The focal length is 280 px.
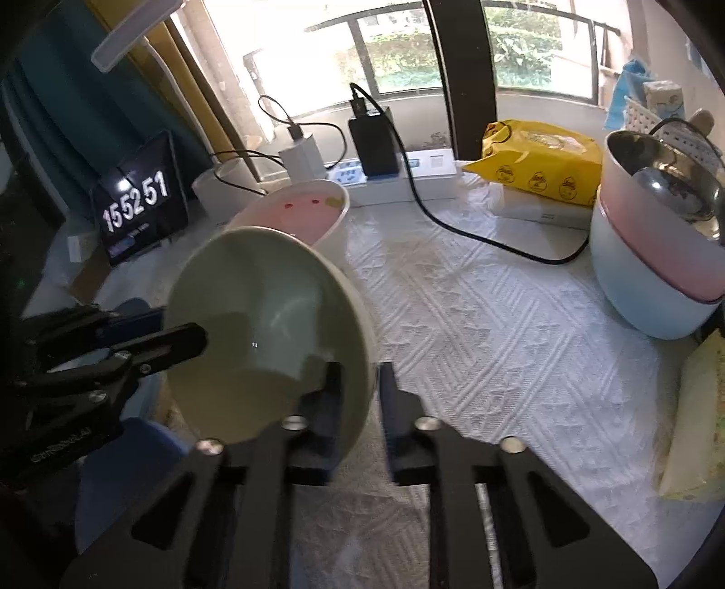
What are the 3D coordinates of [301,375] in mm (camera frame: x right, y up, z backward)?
(-32, -44, -148)

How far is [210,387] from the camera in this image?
0.449 feet

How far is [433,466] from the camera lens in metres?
0.064

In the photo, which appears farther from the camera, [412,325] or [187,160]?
[187,160]

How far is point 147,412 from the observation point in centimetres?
15.2

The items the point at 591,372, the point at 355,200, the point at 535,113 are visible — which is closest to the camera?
the point at 591,372

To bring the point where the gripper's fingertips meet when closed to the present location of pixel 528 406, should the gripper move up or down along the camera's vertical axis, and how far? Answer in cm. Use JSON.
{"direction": "down", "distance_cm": 2.4}

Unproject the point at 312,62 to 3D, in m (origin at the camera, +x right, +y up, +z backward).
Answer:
(-0.296, 1.491, -1.299)

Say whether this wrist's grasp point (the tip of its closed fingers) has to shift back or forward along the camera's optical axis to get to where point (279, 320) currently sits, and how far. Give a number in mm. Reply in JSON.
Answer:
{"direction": "forward", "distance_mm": 21}

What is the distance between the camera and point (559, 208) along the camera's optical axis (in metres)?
0.181

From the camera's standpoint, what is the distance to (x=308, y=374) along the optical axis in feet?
0.480

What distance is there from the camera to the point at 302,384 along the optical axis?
14.7 cm

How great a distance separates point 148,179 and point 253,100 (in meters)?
1.692

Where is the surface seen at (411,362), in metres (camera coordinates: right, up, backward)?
(0.032, -0.041, -0.165)

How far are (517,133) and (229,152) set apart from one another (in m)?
0.383

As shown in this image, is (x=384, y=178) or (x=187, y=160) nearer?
(x=384, y=178)

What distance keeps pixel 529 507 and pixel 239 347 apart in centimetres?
15.6

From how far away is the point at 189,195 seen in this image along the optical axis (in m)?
0.386

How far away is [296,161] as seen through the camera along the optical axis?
257 mm

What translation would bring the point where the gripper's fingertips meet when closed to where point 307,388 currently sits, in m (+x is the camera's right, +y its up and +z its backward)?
(-0.029, -0.014, -0.016)

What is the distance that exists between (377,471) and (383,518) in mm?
28

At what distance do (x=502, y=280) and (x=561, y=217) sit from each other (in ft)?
0.291

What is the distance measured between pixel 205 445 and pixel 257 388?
85mm

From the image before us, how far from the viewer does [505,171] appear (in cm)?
18.7

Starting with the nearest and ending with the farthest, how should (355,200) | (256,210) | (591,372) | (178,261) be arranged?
1. (591,372)
2. (256,210)
3. (355,200)
4. (178,261)

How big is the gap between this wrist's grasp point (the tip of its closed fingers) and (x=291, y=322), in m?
0.048

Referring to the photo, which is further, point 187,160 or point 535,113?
point 535,113
